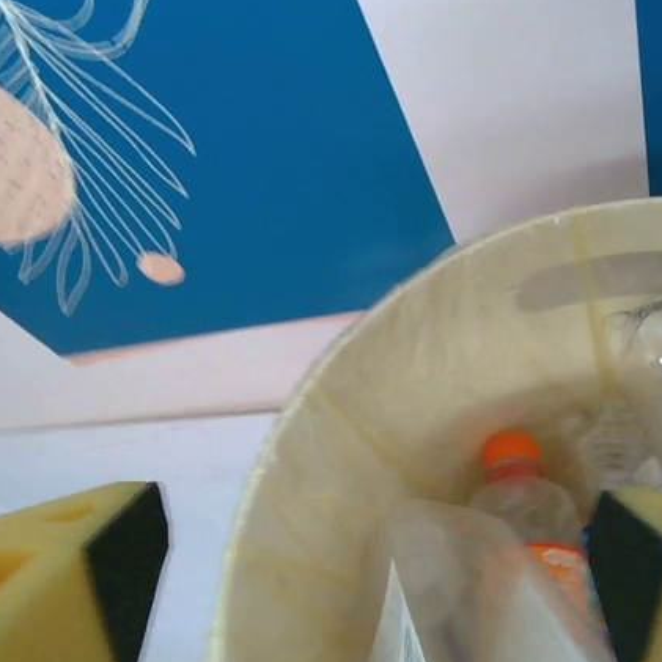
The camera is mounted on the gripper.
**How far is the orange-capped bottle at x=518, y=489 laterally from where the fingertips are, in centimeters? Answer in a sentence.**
The horizontal offset in the image from the tool tip to the orange-capped bottle at x=518, y=489 is 6.7 cm to the right.

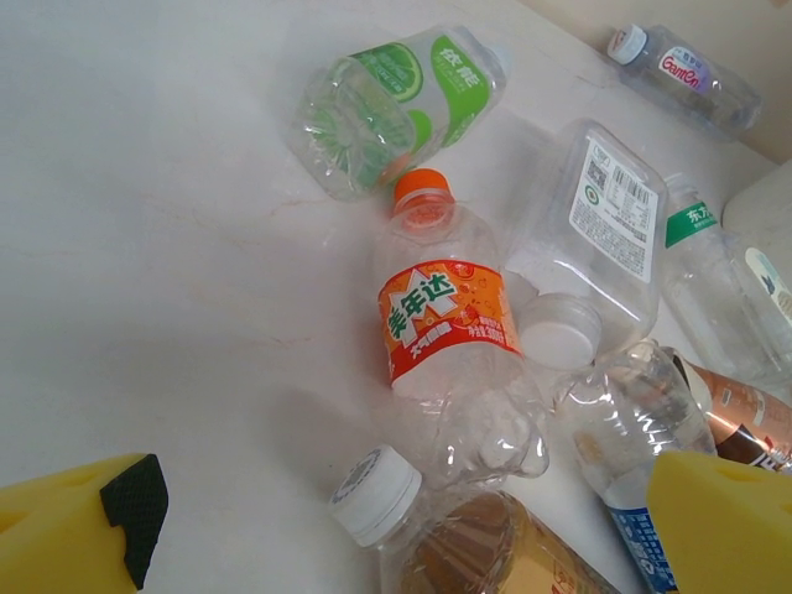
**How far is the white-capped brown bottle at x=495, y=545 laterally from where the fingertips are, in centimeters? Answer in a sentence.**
The horizontal offset in the image from the tool tip to the white-capped brown bottle at x=495, y=545 is 2.9 cm to the right.

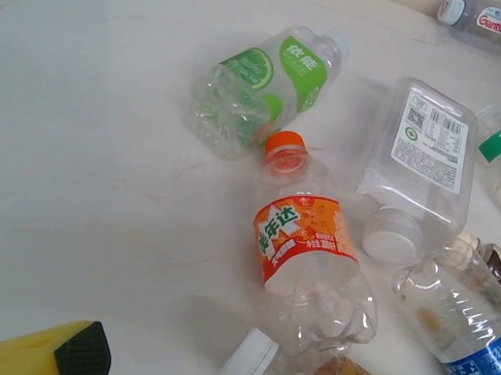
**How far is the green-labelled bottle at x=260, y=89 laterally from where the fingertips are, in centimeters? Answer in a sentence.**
The horizontal offset in the image from the tool tip to the green-labelled bottle at x=260, y=89 is 3.1 cm to the left.

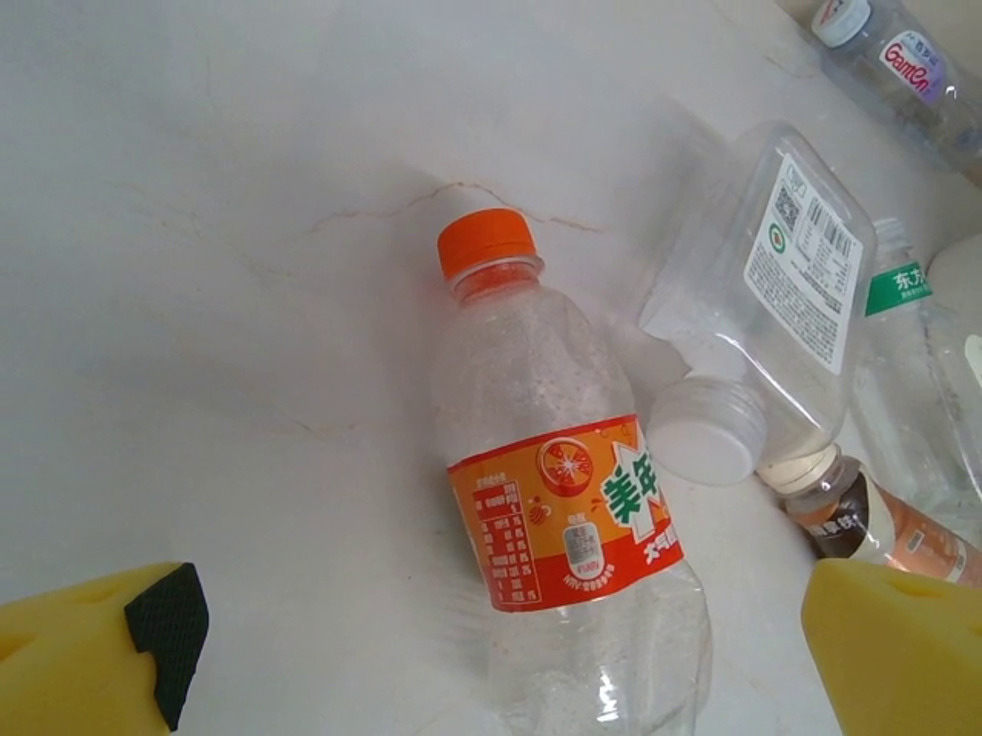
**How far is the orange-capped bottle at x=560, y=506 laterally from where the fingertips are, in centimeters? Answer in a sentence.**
The horizontal offset in the image from the tool tip to the orange-capped bottle at x=560, y=506 is 1.5 cm to the right.

